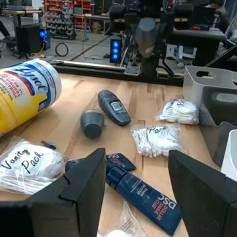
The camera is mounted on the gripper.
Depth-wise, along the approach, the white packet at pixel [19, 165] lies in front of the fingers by 0.140 m.
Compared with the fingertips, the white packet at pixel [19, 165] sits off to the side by 0.138 m left.
